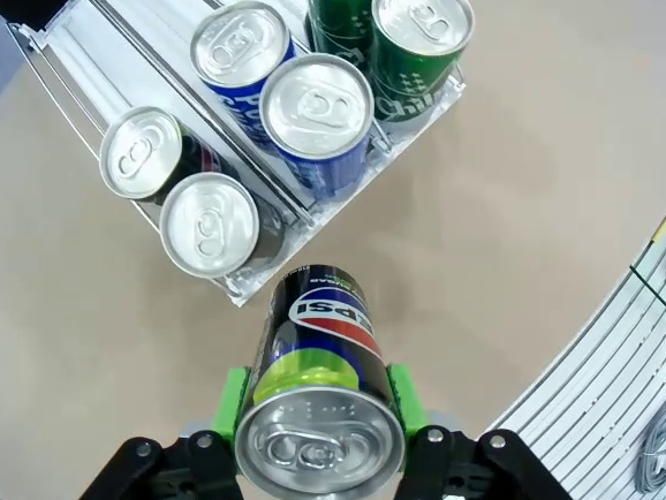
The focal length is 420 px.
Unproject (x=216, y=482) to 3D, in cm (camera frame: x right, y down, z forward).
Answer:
(-2.7, 5.4, 8.3)

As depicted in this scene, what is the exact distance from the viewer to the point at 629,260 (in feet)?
1.033

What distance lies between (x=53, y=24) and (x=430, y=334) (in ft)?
1.621

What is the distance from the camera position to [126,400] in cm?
32.7

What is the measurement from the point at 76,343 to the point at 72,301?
0.040m

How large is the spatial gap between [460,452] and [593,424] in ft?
1.635

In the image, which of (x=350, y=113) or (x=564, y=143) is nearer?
(x=350, y=113)

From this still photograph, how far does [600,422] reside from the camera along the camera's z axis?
44.2 cm

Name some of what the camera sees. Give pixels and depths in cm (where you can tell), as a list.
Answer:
- brown tabletop (504, 243): 32.0 cm
- small white-and-clear three-lane can dispenser (113, 59)

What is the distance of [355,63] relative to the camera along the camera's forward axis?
26.1cm

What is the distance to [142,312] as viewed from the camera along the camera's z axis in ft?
1.075

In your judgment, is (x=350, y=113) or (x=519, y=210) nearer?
(x=350, y=113)

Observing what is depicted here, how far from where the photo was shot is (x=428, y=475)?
8.7cm

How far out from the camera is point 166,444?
0.325m

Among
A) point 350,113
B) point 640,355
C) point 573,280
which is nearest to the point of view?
point 350,113

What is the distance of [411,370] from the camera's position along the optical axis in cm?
32.0

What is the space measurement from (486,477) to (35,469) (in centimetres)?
47.6

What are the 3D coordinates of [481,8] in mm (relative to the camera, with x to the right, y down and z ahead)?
(139, -224, 323)
